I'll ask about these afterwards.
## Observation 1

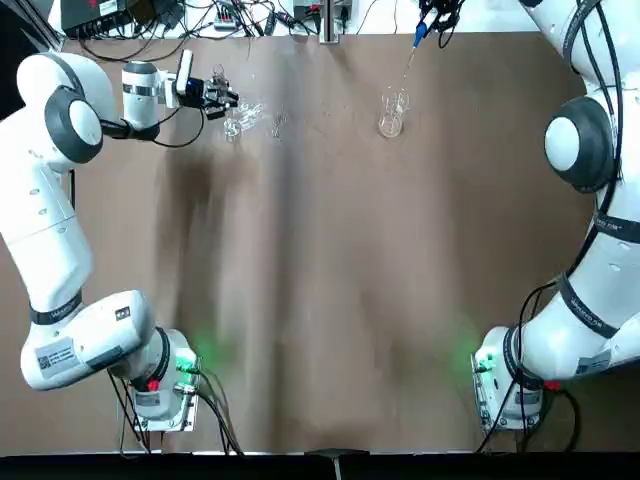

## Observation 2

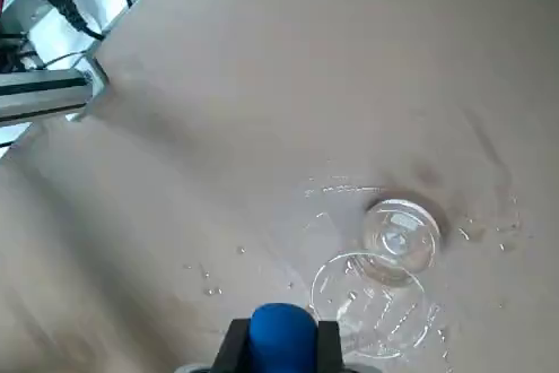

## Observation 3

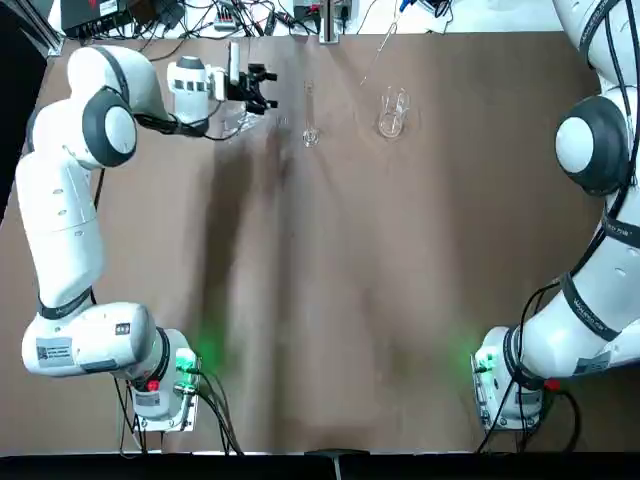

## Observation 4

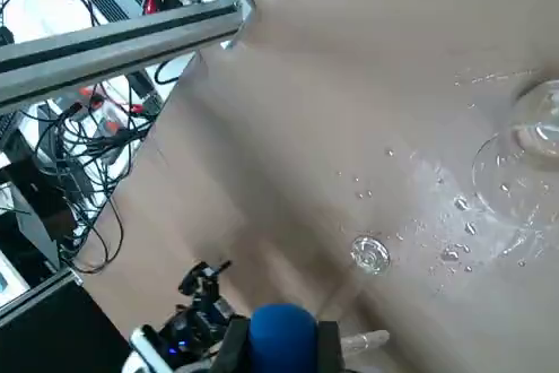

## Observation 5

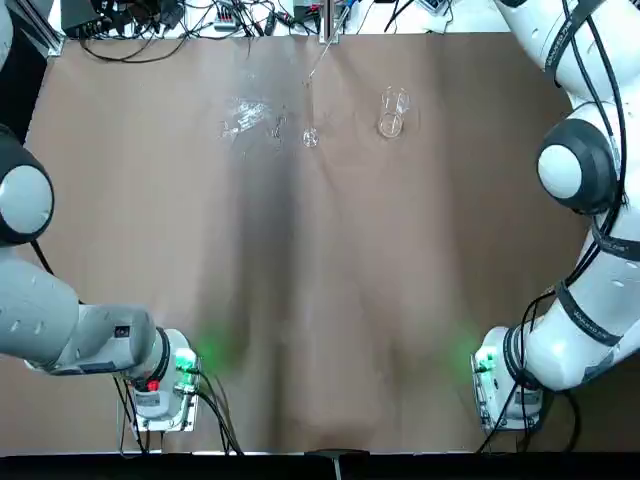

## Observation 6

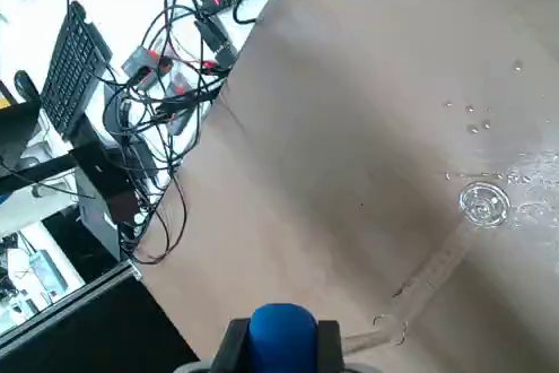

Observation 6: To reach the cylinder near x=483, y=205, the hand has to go right.
